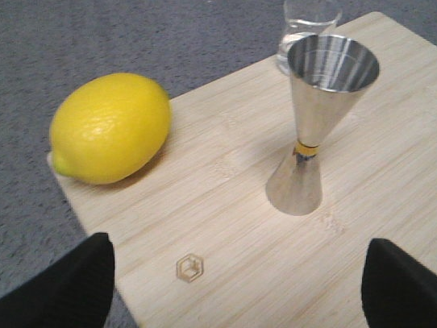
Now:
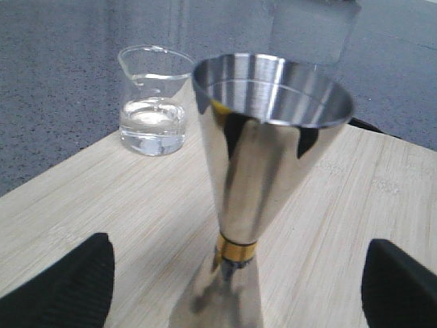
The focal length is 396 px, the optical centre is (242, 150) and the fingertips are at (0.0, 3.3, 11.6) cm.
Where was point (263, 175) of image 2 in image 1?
[314, 113]
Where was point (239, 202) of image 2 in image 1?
[303, 123]
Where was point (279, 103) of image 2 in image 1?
[342, 66]
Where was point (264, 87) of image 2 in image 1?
[336, 55]
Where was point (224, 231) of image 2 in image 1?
[299, 137]
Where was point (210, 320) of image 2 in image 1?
[286, 184]
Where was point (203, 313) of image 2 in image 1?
[283, 180]
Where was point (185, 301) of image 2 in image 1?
[277, 171]
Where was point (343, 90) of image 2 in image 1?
[377, 62]
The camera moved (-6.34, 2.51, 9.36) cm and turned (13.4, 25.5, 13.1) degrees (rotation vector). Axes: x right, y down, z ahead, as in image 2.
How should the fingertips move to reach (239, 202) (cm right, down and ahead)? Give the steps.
Same point in image 1: (303, 123)
Lens distortion: small
Without the rotation = (303, 123) rotated by (-13.4, -25.5, -13.1) degrees = (126, 225)
Disparity in x = 126 - 239 = -113 px
Pixels from centre = 126 - 242 = -116 px
Depth = (focal length * move right - pixels from centre * move ahead) / disparity = (396 * (-6.34) - (-116) * 9.36) / (-113) = (-2510.64 - (-1085.76)) / (-113) = -1424.88 / (-113) = 12.6 cm
Right of the camera = (x - centre x) * depth / focal length = (239 - 242) * 12.6 / 396 = -0.1 cm
Down from the camera = (y - centre y) * depth / focal length = (202 - 150) * 12.6 / 396 = 1.7 cm
Offset = (right, down, depth) - fingertips = (-0.1, 1.7, 12.6) - (0.0, 3.3, 11.6) = (-0.1, -1.6, 1.0) cm
Is that point where the fingertips would close? maybe
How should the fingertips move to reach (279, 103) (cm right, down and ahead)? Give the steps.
Same point in image 1: (342, 66)
Lens distortion: small
Without the rotation = (342, 66) rotated by (-13.4, -25.5, -13.1) degrees = (153, 161)
Disparity in x = 153 - 279 = -126 px
Pixels from centre = 153 - 242 = -89 px
Depth = (focal length * move right - pixels from centre * move ahead) / disparity = (396 * (-6.34) - (-89) * 9.36) / (-126) = (-2510.64 - (-833.04)) / (-126) = -1677.6 / (-126) = 13.3 cm
Right of the camera = (x - centre x) * depth / focal length = (279 - 242) * 13.3 / 396 = 1.2 cm
Down from the camera = (y - centre y) * depth / focal length = (103 - 150) * 13.3 / 396 = -1.6 cm
Offset = (right, down, depth) - fingertips = (1.2, -1.6, 13.3) - (0.0, 3.3, 11.6) = (1.2, -4.9, 1.7) cm
Is that point where the fingertips would close? no
